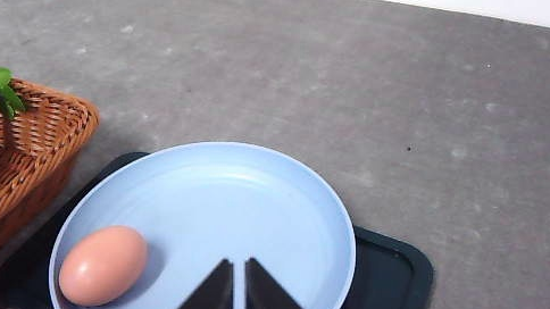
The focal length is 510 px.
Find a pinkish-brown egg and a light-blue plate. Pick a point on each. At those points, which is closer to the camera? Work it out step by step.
Pinkish-brown egg: at (102, 264), depth ~ 31.1 cm
Light-blue plate: at (250, 210), depth ~ 38.6 cm
Depths: 31.1 < 38.6
Answer: pinkish-brown egg
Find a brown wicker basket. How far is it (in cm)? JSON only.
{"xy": [34, 164], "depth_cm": 35.6}
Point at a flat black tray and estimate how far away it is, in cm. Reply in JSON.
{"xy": [393, 278], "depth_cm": 34.5}
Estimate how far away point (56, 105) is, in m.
0.418
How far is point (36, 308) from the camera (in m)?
0.334
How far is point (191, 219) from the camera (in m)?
0.384
